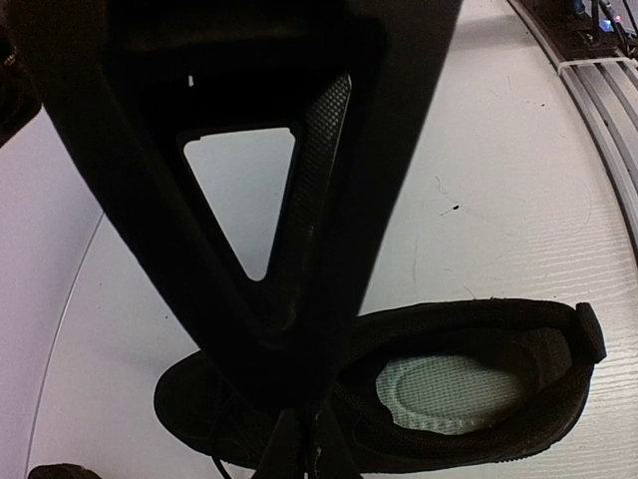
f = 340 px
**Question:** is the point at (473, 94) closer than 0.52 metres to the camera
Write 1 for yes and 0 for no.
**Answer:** 1

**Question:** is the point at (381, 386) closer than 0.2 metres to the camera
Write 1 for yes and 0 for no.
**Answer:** 1

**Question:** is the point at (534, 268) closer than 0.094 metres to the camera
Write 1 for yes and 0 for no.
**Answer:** 0

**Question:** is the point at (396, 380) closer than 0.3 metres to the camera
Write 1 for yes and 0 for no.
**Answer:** 1

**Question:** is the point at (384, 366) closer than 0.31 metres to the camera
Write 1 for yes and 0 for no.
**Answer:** 1

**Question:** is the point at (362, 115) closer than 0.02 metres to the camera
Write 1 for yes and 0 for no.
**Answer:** 0

